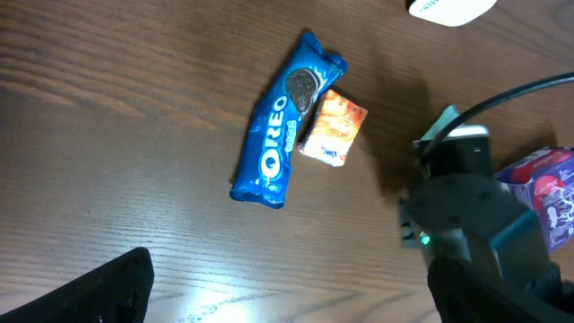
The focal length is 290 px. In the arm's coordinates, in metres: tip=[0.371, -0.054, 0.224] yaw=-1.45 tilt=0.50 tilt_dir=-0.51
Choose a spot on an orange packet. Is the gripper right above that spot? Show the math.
Orange packet: at (339, 117)
Going straight down, the gripper lands at: (222, 180)
Gap right in the image ~ 0.120 m
Gap up in the image ~ 0.071 m
Image right, in the arm's axes = (cos(yaw), sin(yaw)) = (cos(-1.45), sin(-1.45)) = (0.121, -0.993)
Image up, in the arm's axes = (-sin(yaw), cos(yaw)) = (0.993, 0.121)
Move = gap right * image right + gap up * image up = 0.120 * (0.121, -0.993) + 0.071 * (0.993, 0.121) = (0.085, -0.111) m
New position = tip + move = (0.371, -0.054) + (0.085, -0.111) = (0.456, -0.165) m
Length of the move = sqrt(0.085**2 + (-0.111)**2) = 0.140 m
Lined up (within 0.02 m)? 0.140 >= 0.02, so no
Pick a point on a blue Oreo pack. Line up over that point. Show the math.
Blue Oreo pack: at (314, 68)
Going straight down, the gripper lands at: (222, 180)
Gap right in the image ~ 0.091 m
Gap up in the image ~ 0.121 m
Image right, in the arm's axes = (cos(yaw), sin(yaw)) = (cos(-1.45), sin(-1.45)) = (0.121, -0.993)
Image up, in the arm's axes = (-sin(yaw), cos(yaw)) = (0.993, 0.121)
Move = gap right * image right + gap up * image up = 0.091 * (0.121, -0.993) + 0.121 * (0.993, 0.121) = (0.131, -0.076) m
New position = tip + move = (0.371, -0.054) + (0.131, -0.076) = (0.502, -0.130) m
Length of the move = sqrt(0.131**2 + (-0.076)**2) = 0.151 m
Lined up before the move (within 0.02 m)? 0.151 >= 0.02, so no
